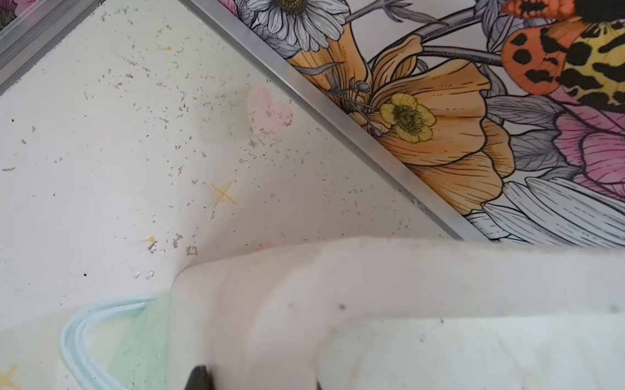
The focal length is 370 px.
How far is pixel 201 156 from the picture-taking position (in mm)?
336

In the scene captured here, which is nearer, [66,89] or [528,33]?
[528,33]

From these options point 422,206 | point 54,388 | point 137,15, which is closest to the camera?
point 54,388

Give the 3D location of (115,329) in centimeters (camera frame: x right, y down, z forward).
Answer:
(-15.8, 10.0, 28.0)

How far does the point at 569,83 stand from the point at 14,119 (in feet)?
1.406

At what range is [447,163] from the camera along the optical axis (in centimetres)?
39.1

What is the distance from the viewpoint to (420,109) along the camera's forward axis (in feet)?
1.177

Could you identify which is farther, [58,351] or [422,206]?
[422,206]

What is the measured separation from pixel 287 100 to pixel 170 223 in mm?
166

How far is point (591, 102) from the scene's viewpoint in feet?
0.918

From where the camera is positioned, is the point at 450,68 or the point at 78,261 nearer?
the point at 78,261

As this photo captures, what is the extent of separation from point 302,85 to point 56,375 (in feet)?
1.076

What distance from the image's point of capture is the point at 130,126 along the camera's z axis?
318mm

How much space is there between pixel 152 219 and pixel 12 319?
4.87 inches

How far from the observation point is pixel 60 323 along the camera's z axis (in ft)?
0.875

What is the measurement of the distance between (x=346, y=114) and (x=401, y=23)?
118 millimetres

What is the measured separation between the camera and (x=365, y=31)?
1.071 feet

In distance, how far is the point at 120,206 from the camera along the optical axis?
30.0 centimetres

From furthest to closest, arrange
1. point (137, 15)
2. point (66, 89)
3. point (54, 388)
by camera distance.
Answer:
point (137, 15), point (66, 89), point (54, 388)

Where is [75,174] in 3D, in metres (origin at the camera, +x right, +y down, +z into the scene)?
(-0.204, -0.016, 0.292)

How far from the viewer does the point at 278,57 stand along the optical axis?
0.392 meters

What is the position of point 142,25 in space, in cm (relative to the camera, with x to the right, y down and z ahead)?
(-17.0, -15.9, 34.4)

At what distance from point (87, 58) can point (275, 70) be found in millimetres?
183
